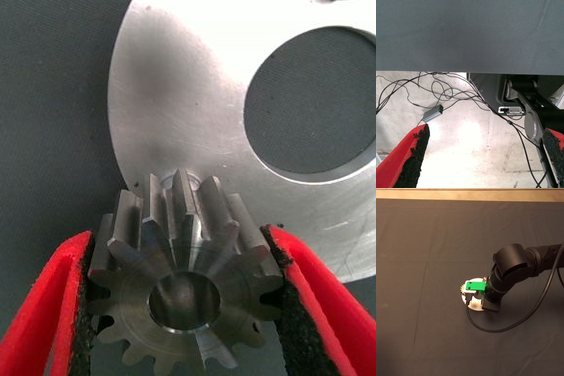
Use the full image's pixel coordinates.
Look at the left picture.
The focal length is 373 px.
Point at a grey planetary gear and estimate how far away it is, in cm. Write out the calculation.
Location: (185, 293)
Edge pixels: (89, 272), (280, 272)
Apparent span = 280 - 89 = 191 px
Physical span: about 4.0 cm
Distance = focal length * physical span / apparent span = 373 * 4.0 / 191 = 7.8 cm
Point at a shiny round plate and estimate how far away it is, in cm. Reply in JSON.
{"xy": [181, 97], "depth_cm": 11.1}
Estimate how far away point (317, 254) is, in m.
0.128
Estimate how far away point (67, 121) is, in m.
0.121
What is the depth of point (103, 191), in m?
0.129
